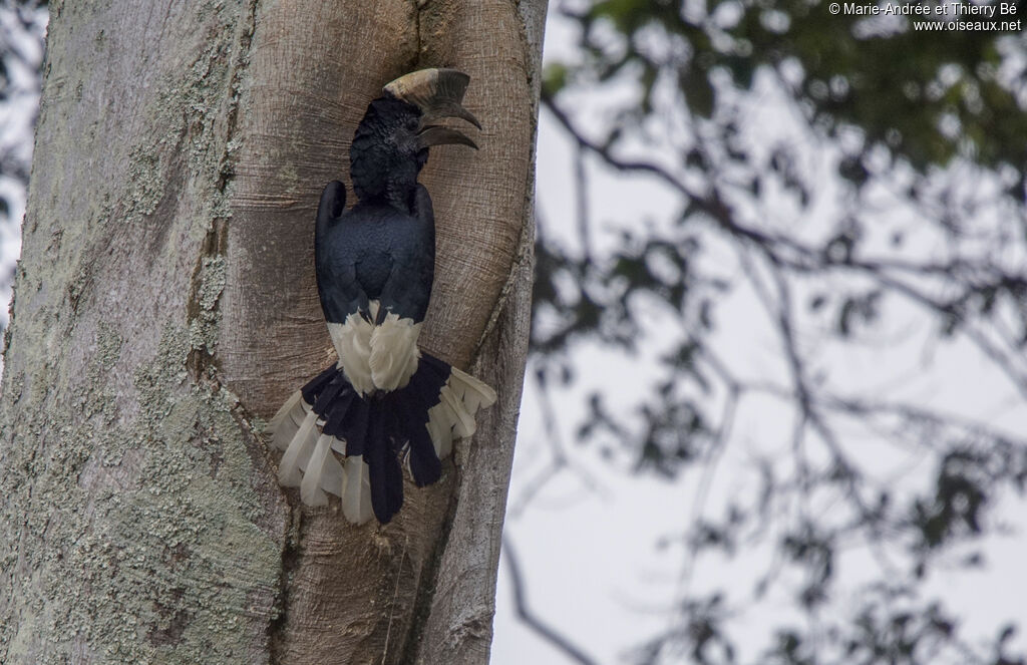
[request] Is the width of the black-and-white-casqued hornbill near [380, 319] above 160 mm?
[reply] Yep
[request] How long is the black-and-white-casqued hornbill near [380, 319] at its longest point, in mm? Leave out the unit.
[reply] 640
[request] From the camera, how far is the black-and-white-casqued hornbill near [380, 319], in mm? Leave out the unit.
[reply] 2435
